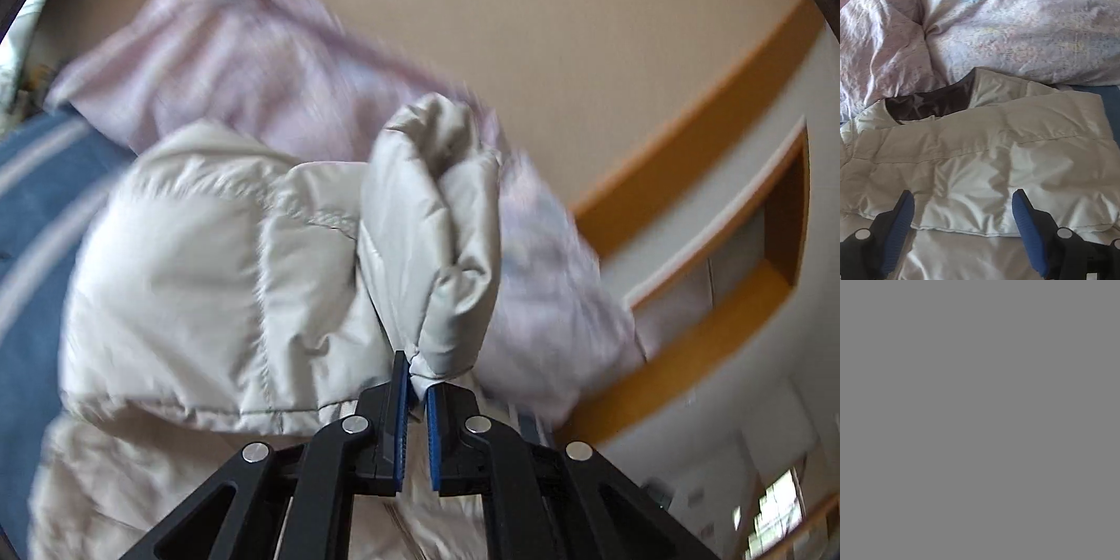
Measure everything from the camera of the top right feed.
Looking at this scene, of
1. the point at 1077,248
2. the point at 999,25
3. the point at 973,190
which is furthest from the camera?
the point at 999,25

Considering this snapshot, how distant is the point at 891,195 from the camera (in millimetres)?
225

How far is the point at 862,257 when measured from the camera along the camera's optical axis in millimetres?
57

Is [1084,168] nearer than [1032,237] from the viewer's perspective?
No

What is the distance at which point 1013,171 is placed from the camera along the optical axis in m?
0.198

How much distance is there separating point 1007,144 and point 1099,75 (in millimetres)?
247

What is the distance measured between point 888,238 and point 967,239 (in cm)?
11.7

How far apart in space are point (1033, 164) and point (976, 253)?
99 millimetres

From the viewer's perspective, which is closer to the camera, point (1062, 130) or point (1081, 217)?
point (1081, 217)

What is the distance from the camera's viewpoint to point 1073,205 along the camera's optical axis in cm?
15.9

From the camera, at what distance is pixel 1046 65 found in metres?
0.320

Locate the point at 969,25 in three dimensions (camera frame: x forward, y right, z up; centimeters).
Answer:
(33.3, -1.6, 21.0)

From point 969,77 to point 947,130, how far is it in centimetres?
13.8

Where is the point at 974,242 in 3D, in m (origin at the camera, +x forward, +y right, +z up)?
(0.169, -0.004, -0.092)

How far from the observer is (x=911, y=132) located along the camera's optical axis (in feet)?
0.936

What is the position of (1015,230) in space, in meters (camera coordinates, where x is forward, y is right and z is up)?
(0.164, 0.032, -0.078)

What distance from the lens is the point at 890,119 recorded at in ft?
1.162

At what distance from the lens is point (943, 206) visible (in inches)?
8.09

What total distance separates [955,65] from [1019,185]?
0.866ft

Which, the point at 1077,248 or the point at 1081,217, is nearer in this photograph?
the point at 1077,248

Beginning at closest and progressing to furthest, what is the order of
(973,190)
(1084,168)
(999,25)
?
(1084,168) → (973,190) → (999,25)

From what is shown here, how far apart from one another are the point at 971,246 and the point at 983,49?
0.988ft

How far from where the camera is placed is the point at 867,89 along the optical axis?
367mm
